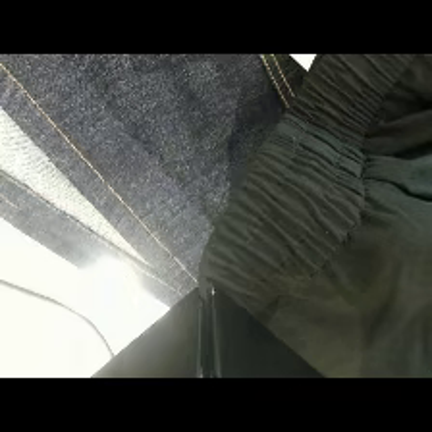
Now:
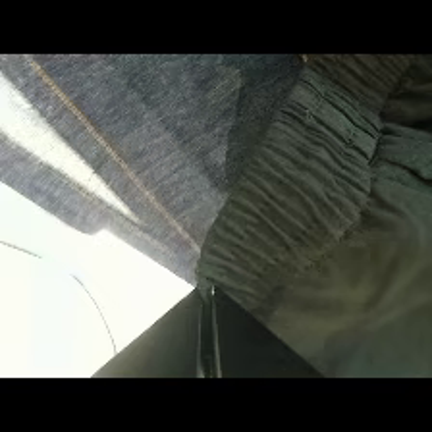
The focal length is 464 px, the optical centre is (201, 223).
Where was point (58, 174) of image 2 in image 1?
[72, 221]
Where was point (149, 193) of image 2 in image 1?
[154, 235]
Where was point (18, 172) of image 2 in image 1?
[35, 221]
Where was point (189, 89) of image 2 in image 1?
[187, 137]
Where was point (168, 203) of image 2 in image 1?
[172, 244]
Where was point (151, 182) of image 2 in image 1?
[155, 224]
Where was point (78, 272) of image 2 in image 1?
[90, 315]
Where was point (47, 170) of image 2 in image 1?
[62, 218]
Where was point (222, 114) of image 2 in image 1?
[217, 159]
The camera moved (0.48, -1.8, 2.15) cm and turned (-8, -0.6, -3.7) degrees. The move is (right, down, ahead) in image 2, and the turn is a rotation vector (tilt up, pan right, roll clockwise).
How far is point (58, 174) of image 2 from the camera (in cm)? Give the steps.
Same point in image 1: (72, 221)
Lens distortion: small
With the camera's turn undone = (72, 221) rotated by (8, 0.6, 3.7) degrees = (78, 148)
Parallax in y = 148 − 174 = -26 px
Pixels from centre = 148 − 223 = -75 px
Depth = (focal length × move down − pixels from centre × move ahead) ÷ parallax = (464 × (-1.8) − (-75) × 2.15) ÷ (-26) = (-835.2 − (-161.25)) ÷ (-26) = -673.95 ÷ (-26) = 25.9 cm
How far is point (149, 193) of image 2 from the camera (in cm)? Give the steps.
Same point in image 1: (154, 235)
Lens distortion: small
With the camera's turn undone = (154, 235) rotated by (8, 0.6, 3.7) degrees = (160, 167)
Parallax in y = 167 − 193 = -26 px
Pixels from centre = 167 − 223 = -56 px
Depth = (focal length × move down − pixels from centre × move ahead) ÷ parallax = (464 × (-1.8) − (-56) × 2.15) ÷ (-26) = (-835.2 − (-120.4)) ÷ (-26) = -714.8 ÷ (-26) = 27.5 cm
